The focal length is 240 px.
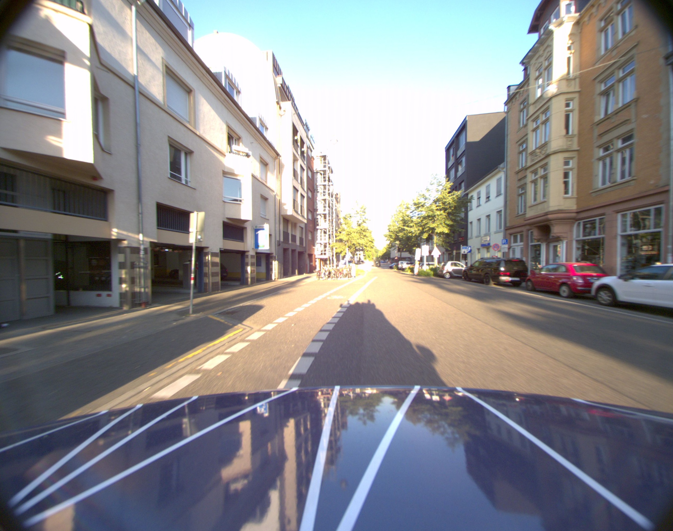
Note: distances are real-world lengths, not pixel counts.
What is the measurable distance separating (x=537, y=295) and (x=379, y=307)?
865 cm

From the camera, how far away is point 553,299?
10372 millimetres

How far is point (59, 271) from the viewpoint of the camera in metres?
8.38

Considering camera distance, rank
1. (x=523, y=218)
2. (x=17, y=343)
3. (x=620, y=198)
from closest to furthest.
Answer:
(x=17, y=343) < (x=620, y=198) < (x=523, y=218)

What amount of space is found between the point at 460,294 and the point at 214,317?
10.5 meters

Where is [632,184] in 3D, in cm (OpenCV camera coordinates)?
(1375, -388, 1102)

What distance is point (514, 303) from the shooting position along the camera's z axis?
9257mm

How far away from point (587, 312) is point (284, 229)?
66.4 feet

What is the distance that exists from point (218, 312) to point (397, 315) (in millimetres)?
6053

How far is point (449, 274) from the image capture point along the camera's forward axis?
2056 cm

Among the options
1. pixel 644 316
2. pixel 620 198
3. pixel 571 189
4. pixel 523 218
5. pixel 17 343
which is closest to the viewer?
pixel 17 343

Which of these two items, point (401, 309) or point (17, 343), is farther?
point (401, 309)

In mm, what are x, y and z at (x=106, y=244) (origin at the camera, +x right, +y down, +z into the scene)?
(-7795, -793, 7979)

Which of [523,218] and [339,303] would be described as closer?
[339,303]

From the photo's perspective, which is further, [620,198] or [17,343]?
[620,198]

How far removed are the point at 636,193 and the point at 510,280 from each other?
6258 millimetres

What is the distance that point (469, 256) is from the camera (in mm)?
29614

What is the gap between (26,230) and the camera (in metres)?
5.55

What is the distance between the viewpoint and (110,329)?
614cm

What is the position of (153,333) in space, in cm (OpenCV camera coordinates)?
(-457, 161, 587)

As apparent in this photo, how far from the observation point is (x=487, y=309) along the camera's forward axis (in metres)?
8.05

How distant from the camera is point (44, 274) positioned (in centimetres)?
678

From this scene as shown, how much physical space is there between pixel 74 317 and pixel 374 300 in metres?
10.1
